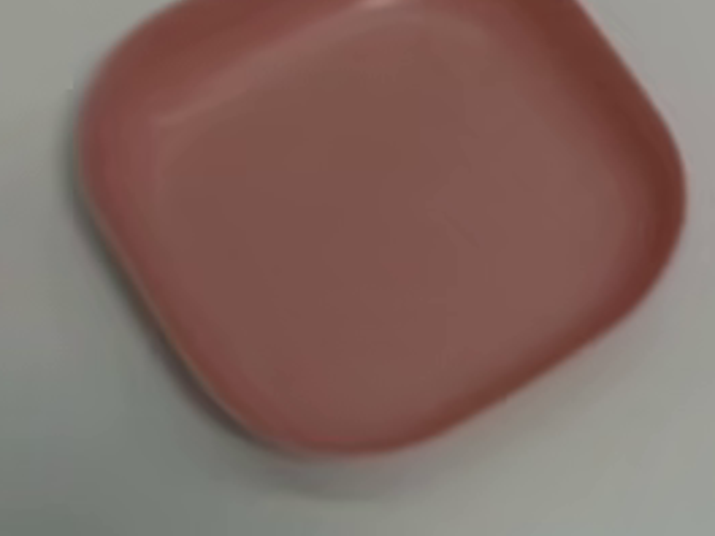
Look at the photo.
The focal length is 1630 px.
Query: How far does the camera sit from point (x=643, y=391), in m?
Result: 0.384 m
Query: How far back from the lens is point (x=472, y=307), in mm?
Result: 392 mm
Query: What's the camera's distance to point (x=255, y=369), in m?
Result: 0.382 m
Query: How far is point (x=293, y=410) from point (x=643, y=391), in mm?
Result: 83 mm
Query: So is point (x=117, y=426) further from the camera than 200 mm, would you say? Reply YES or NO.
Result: YES
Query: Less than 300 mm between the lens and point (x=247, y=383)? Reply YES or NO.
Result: NO
